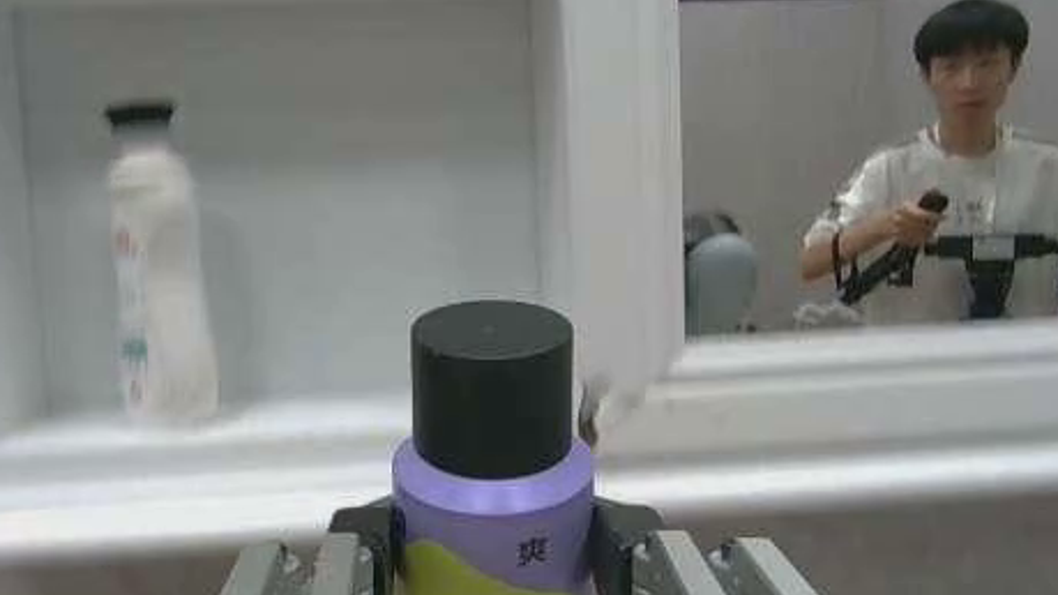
- How long do you think the white bottle is? I need it in millimeters. A rough figure will do. Just the number.
= 142
- Tell me the width of the white bottle in the real world. I need it in millimeters. A rough figure will do. Just the number.
= 36
- Please report the distance between the lens and the white bottle. I need it in millimeters. A rough figure will do. Just the number.
= 405
- Camera-to-black cap seen at x=144, y=111 range? I need it in millimeters. A rough figure will do. Just the number.
= 403
